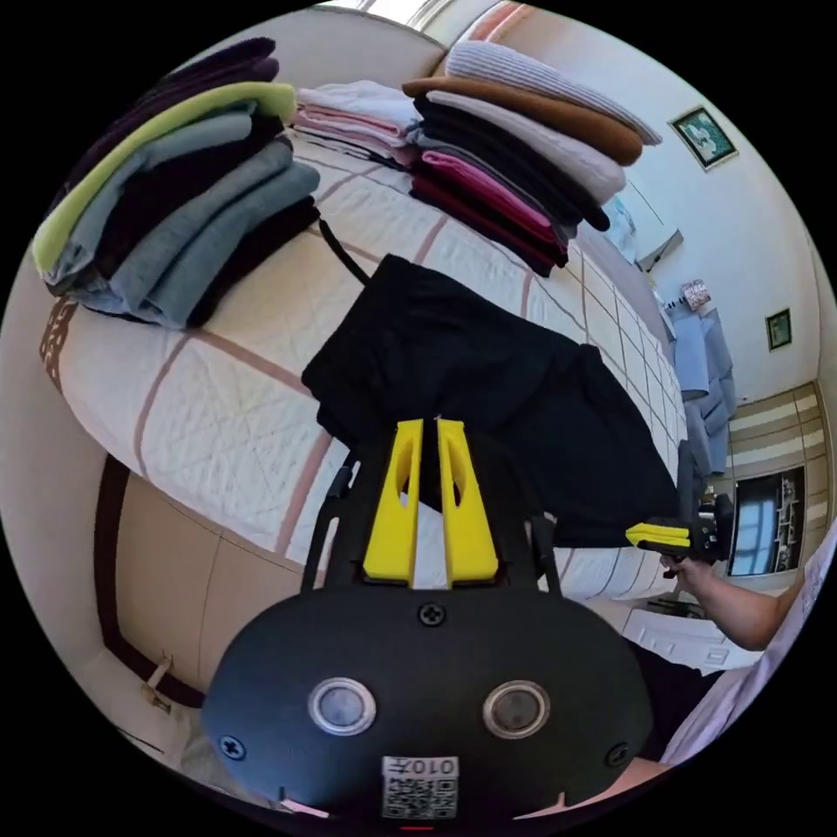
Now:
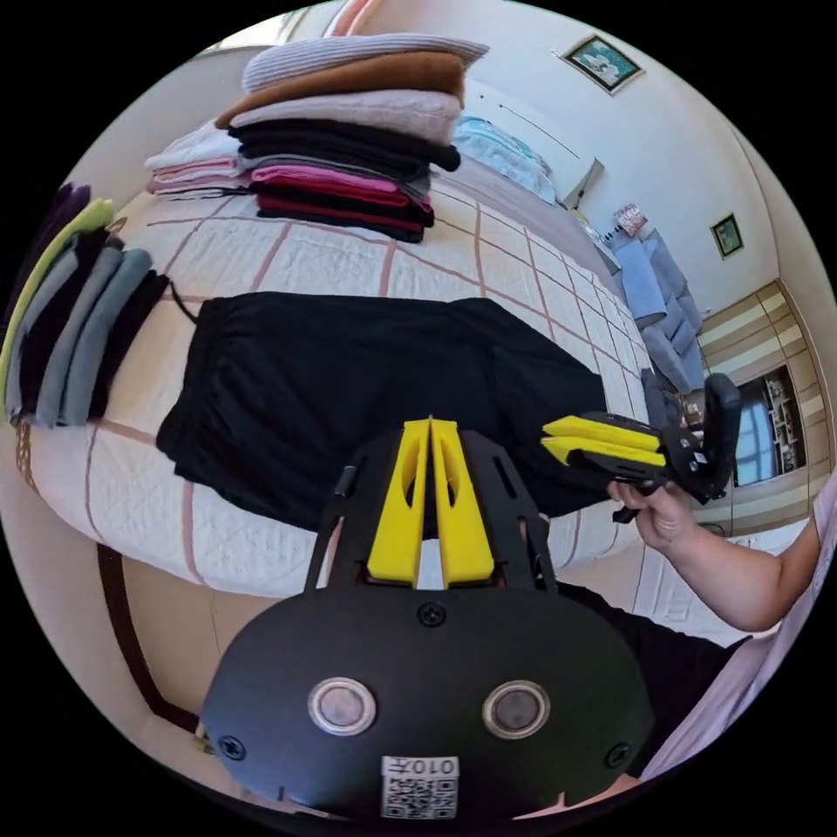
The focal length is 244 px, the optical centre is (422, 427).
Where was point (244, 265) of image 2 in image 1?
[404, 237]
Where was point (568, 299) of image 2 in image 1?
[639, 361]
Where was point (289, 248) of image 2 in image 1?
[446, 239]
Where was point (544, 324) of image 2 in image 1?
[624, 381]
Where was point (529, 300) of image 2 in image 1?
[615, 355]
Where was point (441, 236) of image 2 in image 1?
[560, 277]
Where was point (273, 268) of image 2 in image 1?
[433, 252]
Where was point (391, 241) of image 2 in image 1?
[528, 269]
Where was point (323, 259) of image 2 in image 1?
[476, 263]
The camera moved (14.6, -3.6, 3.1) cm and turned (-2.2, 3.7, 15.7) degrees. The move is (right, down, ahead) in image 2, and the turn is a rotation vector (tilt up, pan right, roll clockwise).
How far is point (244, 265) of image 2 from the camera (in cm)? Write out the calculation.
In image 1: (404, 237)
Lens distortion: too large to triangulate
Estimated depth ≈ 26.4 cm
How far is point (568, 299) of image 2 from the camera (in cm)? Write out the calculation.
In image 1: (639, 361)
Lens distortion: too large to triangulate
Estimated depth ≈ 57.8 cm
